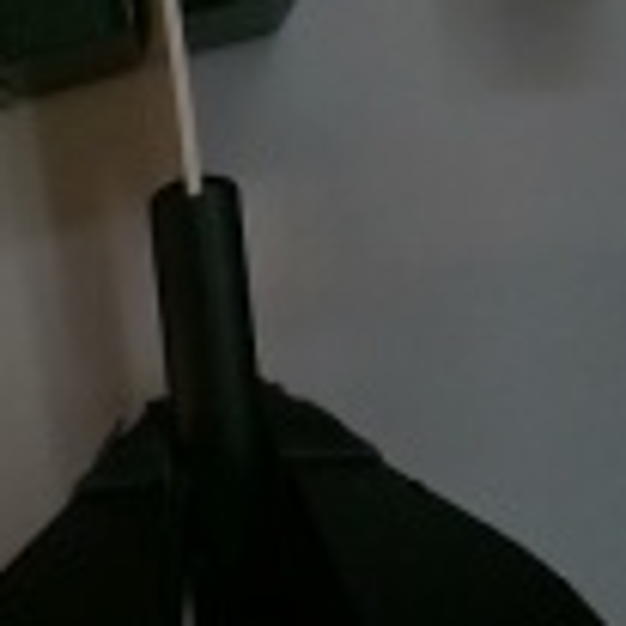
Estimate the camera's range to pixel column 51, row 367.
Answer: around 7.3 inches
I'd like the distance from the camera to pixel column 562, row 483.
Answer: around 8.0 inches
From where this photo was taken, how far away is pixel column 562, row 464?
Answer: around 8.0 inches
